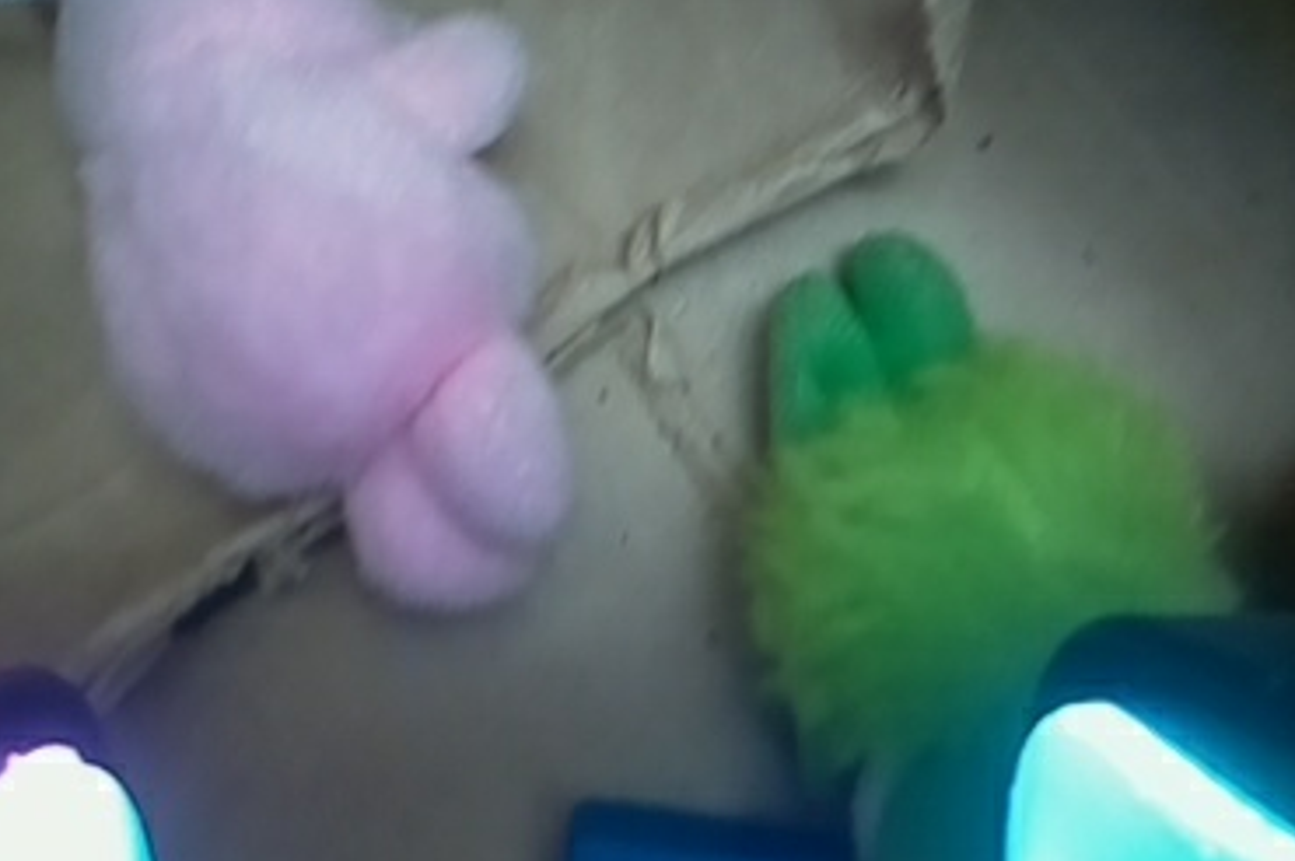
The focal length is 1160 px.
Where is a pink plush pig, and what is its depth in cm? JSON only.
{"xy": [313, 271], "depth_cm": 9.7}
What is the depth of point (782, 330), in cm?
11.7
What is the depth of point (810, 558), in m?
0.099
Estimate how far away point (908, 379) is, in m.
0.105
